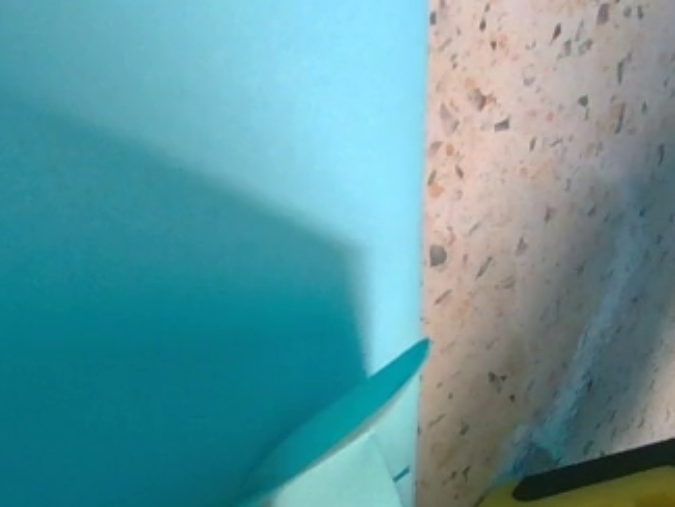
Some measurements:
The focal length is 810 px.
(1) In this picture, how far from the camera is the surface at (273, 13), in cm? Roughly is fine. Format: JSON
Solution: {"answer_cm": 7}
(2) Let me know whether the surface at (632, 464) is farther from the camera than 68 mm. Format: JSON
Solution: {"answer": true}
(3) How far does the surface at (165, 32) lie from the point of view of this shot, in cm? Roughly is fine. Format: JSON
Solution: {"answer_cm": 6}
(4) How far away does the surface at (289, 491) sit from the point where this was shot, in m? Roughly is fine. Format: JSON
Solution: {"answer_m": 0.09}
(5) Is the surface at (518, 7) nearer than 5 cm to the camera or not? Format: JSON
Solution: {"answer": false}
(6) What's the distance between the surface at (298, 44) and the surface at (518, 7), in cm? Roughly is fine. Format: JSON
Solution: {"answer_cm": 4}
